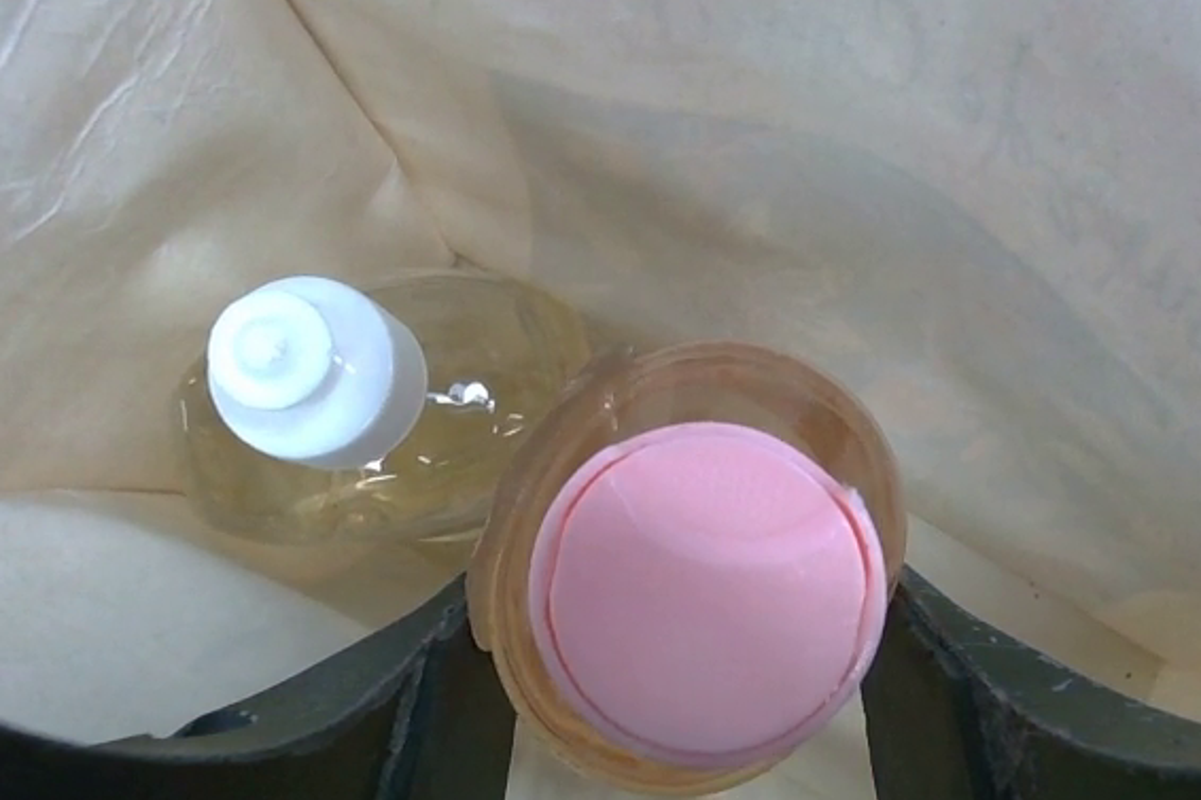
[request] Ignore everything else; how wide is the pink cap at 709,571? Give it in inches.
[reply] 1.6 in
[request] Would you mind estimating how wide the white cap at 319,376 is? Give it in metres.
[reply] 0.034 m
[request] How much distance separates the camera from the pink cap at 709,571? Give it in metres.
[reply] 0.096 m
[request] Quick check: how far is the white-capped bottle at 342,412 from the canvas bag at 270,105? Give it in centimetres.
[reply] 9.0 cm
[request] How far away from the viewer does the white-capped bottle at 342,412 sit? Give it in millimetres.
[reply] 127 mm
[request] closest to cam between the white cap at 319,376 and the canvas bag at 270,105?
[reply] The white cap
